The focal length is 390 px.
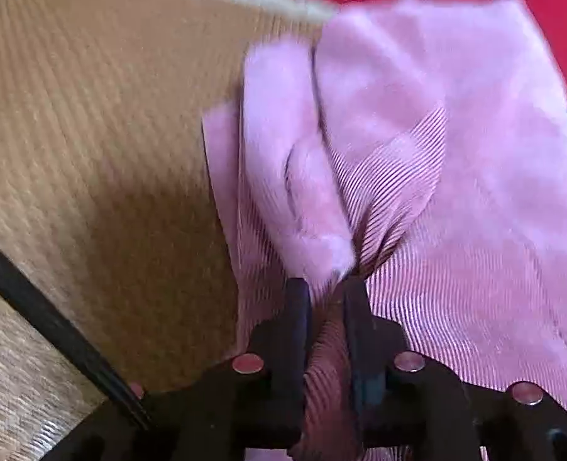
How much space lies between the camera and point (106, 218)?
18.9 centimetres

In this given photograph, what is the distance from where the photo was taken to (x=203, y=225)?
20.5cm

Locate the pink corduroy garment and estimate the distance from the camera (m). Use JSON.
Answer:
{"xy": [447, 159], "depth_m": 0.148}

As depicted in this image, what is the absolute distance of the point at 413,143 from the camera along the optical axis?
0.469ft

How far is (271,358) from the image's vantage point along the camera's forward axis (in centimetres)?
8.5

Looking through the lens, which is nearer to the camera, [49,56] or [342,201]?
[342,201]

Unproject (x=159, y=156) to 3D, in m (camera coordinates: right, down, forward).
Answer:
(-0.071, -0.040, 0.212)

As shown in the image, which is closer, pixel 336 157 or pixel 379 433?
pixel 379 433

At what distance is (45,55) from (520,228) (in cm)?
30.1

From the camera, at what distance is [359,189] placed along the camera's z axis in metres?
0.14

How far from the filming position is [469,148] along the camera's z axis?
0.496 feet

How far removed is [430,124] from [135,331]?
0.526 feet

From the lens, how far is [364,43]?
16.7cm

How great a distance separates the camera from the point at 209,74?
0.813 ft

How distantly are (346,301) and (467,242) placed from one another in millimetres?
58

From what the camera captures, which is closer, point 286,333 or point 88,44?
point 286,333

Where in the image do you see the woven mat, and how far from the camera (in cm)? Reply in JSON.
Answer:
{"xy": [26, 109], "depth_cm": 19.8}

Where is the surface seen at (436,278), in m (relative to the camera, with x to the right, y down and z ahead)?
(0.051, 0.017, 0.123)

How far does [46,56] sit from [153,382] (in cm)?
22.1
